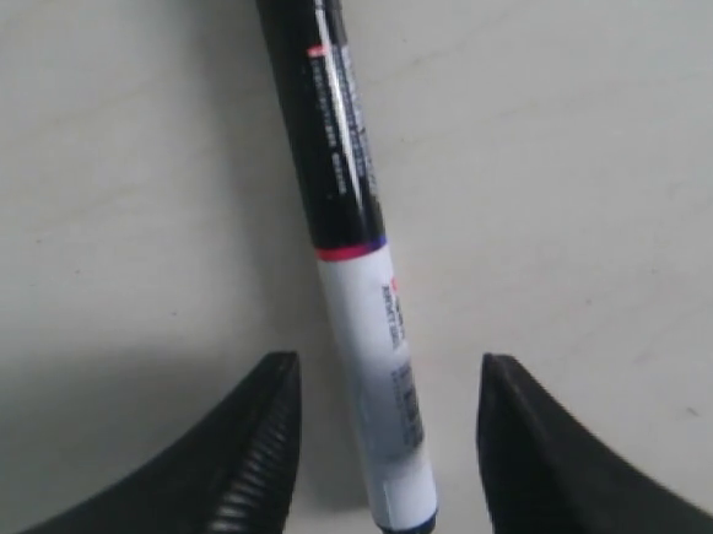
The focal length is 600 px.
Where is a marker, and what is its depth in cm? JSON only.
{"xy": [298, 1], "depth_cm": 9.9}
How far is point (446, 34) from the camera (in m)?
0.115
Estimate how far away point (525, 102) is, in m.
0.119
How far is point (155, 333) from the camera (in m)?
0.127
